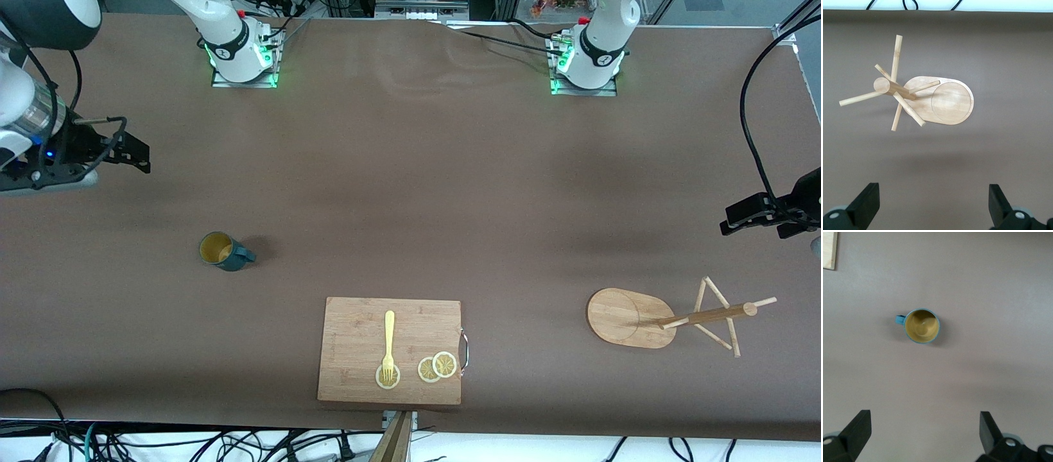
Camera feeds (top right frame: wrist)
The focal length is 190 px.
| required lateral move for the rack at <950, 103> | right |
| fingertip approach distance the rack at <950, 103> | 40.6 cm |
